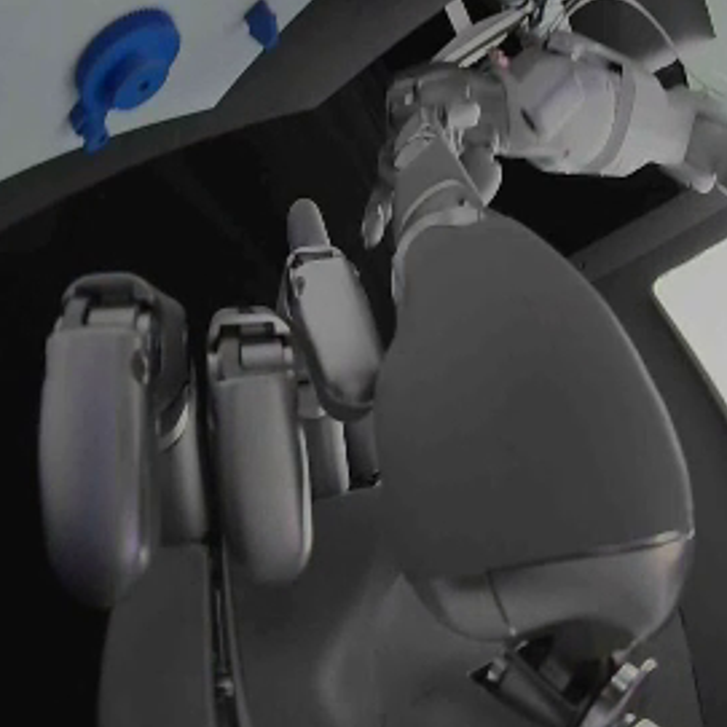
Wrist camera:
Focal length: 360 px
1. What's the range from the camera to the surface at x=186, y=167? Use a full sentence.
The camera sees the surface at x=186, y=167 at a depth of 57.5cm.
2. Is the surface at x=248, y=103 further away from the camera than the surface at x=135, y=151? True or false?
True
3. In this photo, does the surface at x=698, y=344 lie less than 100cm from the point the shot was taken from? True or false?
False
